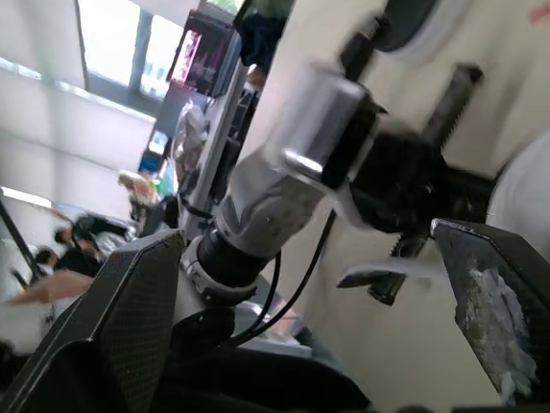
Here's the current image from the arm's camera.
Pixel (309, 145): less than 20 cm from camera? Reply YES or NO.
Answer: YES
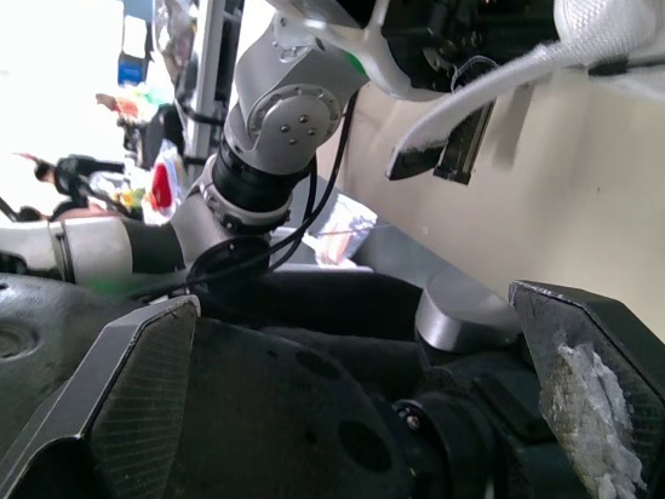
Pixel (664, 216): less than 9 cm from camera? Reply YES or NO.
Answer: NO
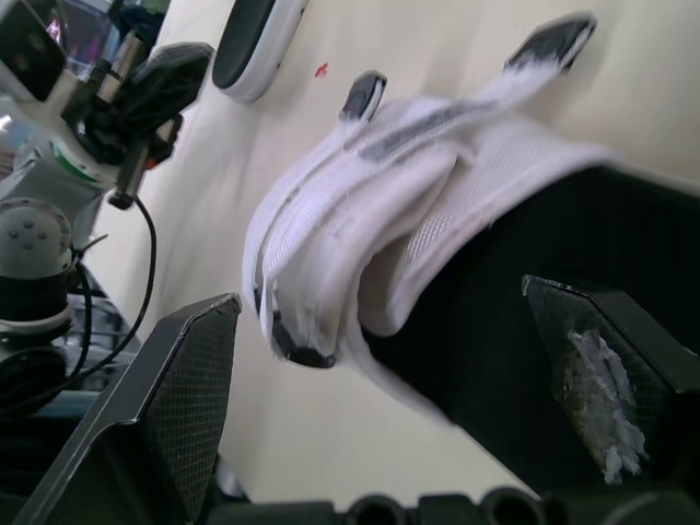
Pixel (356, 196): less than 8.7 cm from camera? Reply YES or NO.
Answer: NO
